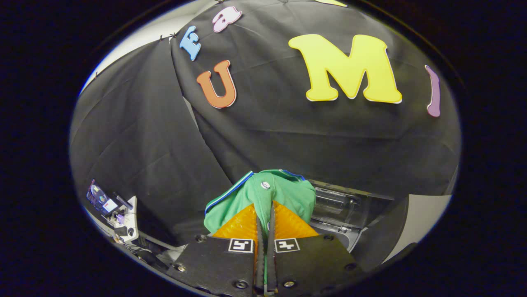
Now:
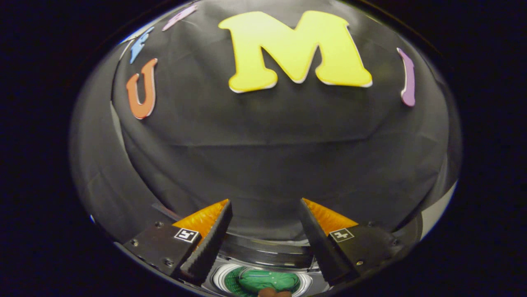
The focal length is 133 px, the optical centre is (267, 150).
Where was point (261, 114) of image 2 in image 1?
[326, 114]
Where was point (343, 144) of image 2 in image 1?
[379, 142]
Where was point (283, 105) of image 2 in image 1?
[340, 110]
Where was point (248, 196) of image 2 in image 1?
[306, 174]
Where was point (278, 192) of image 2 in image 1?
[329, 173]
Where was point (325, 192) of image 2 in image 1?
[363, 178]
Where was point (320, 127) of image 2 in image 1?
[364, 128]
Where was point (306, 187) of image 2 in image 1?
[350, 171]
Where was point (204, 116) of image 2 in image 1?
[283, 111]
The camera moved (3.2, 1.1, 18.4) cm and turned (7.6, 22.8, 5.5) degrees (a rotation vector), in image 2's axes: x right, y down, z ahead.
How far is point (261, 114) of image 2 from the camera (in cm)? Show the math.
Match in image 1: (326, 114)
Lens distortion: too large to triangulate
Estimated depth ≈ 36.2 cm
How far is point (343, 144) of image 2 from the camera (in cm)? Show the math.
Match in image 1: (379, 142)
Lens distortion: too large to triangulate
Estimated depth ≈ 38.3 cm
